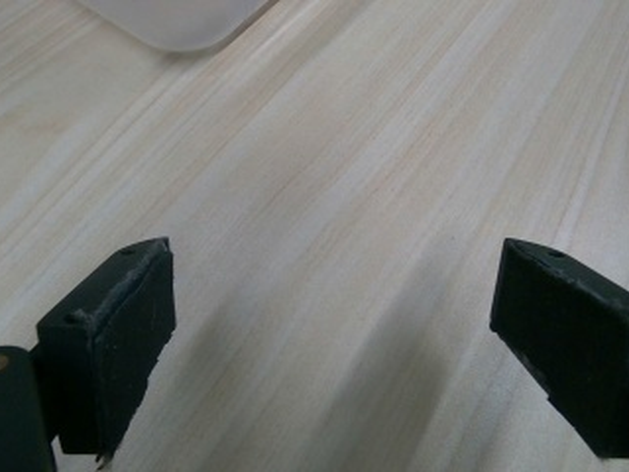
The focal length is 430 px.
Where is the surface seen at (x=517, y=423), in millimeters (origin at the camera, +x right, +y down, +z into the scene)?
(54, 50, 115)

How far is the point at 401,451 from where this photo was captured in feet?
0.363

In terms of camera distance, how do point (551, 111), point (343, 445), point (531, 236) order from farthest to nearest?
point (551, 111) → point (531, 236) → point (343, 445)

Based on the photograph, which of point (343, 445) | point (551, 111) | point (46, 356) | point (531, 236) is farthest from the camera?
point (551, 111)

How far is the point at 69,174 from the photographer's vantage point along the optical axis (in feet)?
0.442

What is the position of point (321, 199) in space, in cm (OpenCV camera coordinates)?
(0.2, -1.2, 13.8)

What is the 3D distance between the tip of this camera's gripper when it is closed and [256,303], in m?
0.027

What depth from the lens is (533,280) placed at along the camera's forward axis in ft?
0.273

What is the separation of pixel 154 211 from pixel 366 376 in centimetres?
8.1

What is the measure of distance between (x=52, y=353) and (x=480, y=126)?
0.146 meters

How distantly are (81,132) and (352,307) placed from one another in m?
0.107

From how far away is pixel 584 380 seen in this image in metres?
0.073

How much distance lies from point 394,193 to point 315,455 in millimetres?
81

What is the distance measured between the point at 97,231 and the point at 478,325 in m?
0.117

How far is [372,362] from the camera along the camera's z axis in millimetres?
119

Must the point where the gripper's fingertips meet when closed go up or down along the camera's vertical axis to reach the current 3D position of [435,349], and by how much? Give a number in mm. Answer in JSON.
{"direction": "down", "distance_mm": 24}

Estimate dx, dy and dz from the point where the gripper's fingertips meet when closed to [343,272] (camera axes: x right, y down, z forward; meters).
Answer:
(0.004, 0.003, 0.015)

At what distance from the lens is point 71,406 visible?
6.4 cm

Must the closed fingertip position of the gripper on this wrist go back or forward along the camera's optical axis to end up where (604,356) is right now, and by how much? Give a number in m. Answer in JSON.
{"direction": "back", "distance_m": 0.045}

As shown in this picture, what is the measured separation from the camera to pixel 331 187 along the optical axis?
0.459 feet

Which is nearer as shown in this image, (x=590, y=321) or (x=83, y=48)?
(x=590, y=321)

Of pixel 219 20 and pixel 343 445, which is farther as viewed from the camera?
pixel 219 20

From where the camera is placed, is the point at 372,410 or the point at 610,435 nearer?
the point at 610,435

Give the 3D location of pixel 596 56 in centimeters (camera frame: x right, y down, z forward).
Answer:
(11.1, -7.1, 17.2)

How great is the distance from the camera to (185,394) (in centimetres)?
11.2

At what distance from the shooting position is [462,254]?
0.438 feet
